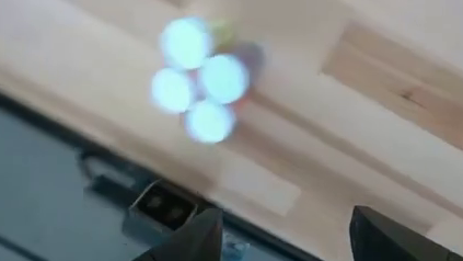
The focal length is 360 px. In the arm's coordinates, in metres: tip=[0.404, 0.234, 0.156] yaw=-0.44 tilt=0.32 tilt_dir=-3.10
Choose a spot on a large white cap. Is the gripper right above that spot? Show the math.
Large white cap: pixel (187, 45)
Spot straight below the gripper: (328, 77)
Gap right in the image ~ -0.075 m
Gap up in the image ~ 0.030 m
Image right, in the arm's axes = (cos(yaw), sin(yaw)) = (cos(-0.44), sin(-0.44)) = (0.905, -0.426)
Image up, in the arm's axes = (-sin(yaw), cos(yaw)) = (0.426, 0.905)
Move = gap right * image right + gap up * image up = -0.075 * (0.905, -0.426) + 0.030 * (0.426, 0.905) = (-0.055, 0.059) m
New position = tip + move = (0.404, 0.234) + (-0.055, 0.059) = (0.349, 0.293) m
Length of the move = sqrt((-0.055)**2 + 0.059**2) = 0.081 m
Lined up (within 0.02 m)? 0.081 >= 0.02, so no
